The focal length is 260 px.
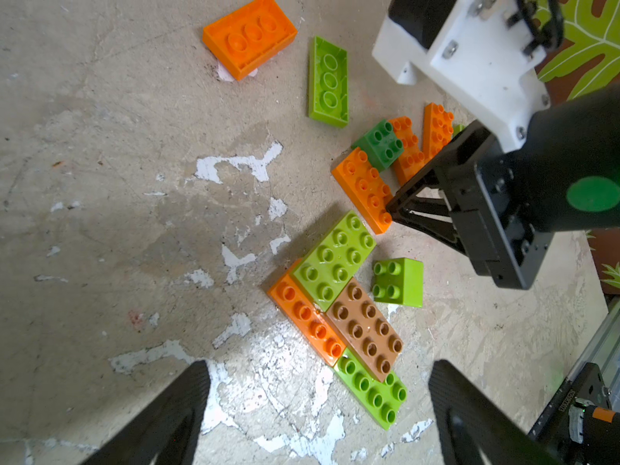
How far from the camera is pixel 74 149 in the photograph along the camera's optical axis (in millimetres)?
140

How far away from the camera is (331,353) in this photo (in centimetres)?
16.9

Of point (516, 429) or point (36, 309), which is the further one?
point (36, 309)

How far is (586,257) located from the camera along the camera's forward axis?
415 mm

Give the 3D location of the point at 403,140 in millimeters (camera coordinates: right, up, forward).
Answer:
(85, 78, 229)

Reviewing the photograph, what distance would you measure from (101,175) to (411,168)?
0.224 meters

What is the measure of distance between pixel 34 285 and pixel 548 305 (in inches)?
19.51

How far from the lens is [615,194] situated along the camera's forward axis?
0.091m

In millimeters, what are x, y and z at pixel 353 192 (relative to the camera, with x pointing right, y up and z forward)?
(35, 30, 203)

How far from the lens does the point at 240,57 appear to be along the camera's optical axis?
0.175m

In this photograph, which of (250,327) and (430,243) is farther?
(430,243)

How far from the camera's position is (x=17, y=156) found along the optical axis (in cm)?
13.0

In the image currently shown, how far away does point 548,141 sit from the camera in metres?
0.106

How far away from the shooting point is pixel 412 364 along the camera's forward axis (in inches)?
8.50

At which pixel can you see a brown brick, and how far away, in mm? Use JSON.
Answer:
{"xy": [365, 330], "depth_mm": 172}

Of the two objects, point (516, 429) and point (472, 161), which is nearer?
point (516, 429)

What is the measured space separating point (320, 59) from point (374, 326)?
19.8cm

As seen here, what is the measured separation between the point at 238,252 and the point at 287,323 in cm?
5.5
